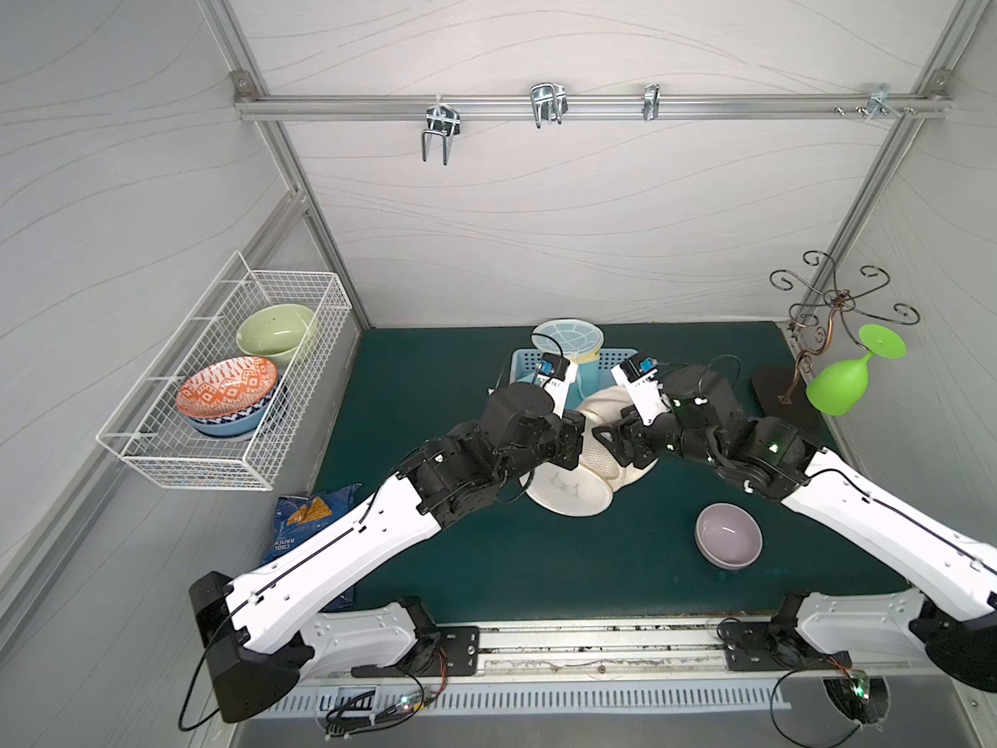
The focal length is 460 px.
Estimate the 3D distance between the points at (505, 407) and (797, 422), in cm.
80.5
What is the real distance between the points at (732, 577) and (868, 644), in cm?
29.4
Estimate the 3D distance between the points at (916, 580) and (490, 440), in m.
0.436
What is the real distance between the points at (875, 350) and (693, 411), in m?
0.434
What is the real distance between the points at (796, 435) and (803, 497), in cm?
7.0
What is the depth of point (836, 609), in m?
0.601
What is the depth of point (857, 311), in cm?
82.1
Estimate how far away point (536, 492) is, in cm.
79.6
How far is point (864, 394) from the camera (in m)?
0.821
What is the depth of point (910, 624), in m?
0.490
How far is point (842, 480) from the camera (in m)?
0.464
